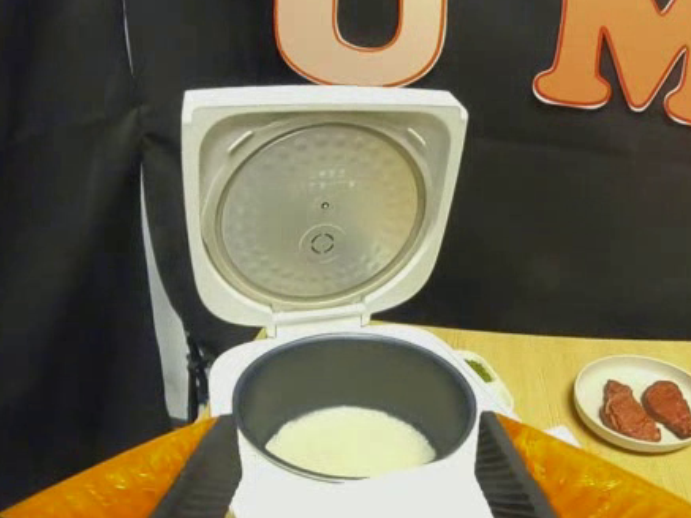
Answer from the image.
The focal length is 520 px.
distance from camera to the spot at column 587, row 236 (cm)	71.6
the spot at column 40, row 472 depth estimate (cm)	69.3
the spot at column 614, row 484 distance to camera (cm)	9.8
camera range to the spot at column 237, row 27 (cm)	78.7
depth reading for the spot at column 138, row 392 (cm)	100.3
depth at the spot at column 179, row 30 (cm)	79.5
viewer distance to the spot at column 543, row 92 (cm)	64.0
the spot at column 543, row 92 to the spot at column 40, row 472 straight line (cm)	107.2
